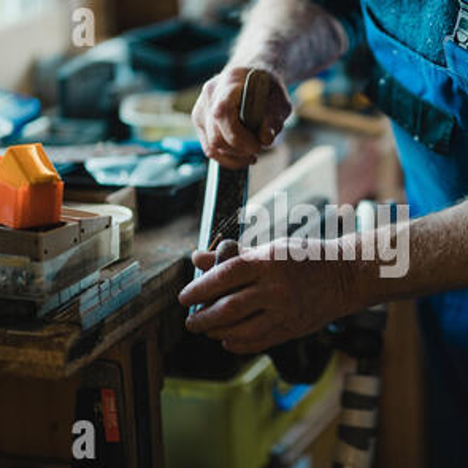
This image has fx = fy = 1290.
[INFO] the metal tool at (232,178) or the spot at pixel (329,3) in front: the metal tool at (232,178)
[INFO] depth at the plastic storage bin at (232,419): 1.36 m
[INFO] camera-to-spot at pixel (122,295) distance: 1.14 m
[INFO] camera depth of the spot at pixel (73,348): 1.07 m
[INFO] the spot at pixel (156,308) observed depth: 1.19 m
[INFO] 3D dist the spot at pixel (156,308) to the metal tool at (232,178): 0.15 m
